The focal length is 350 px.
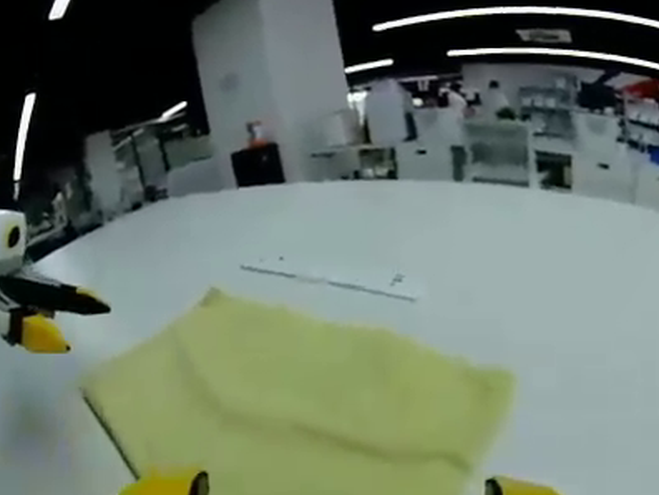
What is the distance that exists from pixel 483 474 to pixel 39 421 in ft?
1.378

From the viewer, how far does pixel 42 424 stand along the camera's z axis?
0.242 meters

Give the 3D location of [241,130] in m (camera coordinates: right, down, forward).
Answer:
(-0.799, -1.106, 3.077)

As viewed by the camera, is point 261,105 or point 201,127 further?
point 201,127

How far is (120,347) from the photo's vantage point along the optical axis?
36.8 centimetres

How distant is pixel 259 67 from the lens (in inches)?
107.21

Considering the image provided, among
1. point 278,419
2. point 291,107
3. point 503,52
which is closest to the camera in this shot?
point 278,419

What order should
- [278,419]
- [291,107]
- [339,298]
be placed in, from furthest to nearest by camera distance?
1. [291,107]
2. [339,298]
3. [278,419]

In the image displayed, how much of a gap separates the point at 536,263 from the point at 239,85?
3.136 meters

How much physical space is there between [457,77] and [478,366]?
6.219 meters

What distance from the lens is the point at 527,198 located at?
2.198ft

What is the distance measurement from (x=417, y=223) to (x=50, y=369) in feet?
2.013

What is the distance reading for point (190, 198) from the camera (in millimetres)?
1494

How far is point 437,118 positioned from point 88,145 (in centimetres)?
523.9

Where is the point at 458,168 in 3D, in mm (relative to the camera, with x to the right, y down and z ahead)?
(814, -528, 2117)

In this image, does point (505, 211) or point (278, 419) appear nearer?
point (278, 419)

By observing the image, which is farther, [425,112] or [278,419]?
[425,112]

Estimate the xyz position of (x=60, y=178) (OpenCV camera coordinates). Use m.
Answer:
(-4.163, -1.308, 4.295)

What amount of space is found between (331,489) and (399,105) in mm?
2437

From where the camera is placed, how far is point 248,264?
542 millimetres

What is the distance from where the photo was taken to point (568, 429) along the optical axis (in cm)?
16.6

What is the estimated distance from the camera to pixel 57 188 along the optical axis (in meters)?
4.265

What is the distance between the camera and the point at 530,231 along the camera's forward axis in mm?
491
